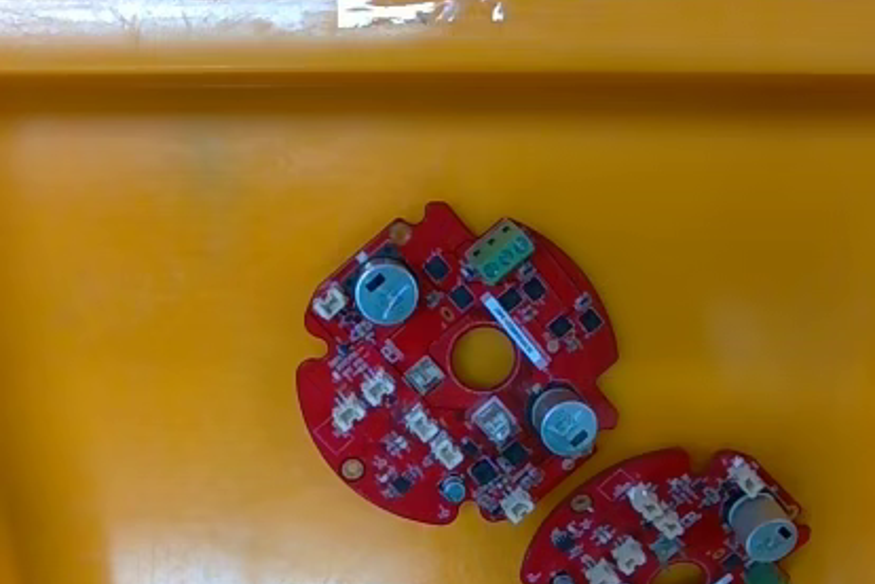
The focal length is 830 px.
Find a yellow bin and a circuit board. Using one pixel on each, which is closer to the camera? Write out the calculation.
Yellow bin: pixel (770, 62), depth ≈ 15.9 cm
Circuit board: pixel (385, 400), depth ≈ 23.7 cm
Comparison: 15.9 < 23.7
Answer: yellow bin
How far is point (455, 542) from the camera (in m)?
0.270
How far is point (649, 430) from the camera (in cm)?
25.8
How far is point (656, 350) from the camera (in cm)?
24.8
